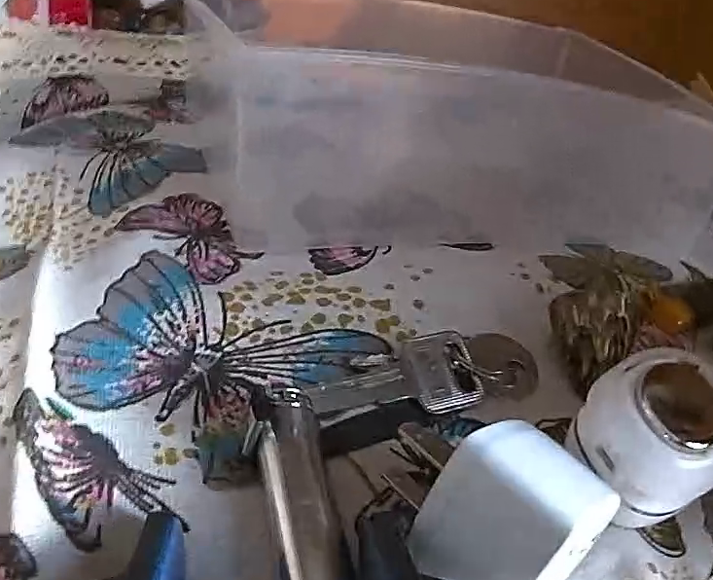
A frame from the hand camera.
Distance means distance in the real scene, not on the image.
the point at (20, 553) to the point at (53, 191) dist: 162 mm
the point at (20, 553) observed depth: 98 mm
the point at (509, 47) depth value: 353 mm
depth to the point at (187, 350): 160 mm
the point at (453, 161) or the point at (110, 439) farther away: the point at (453, 161)
the point at (53, 191) depth (from camera): 218 mm
depth to the point at (431, 0): 443 mm
line length the point at (453, 161) to the point at (187, 350): 112 mm
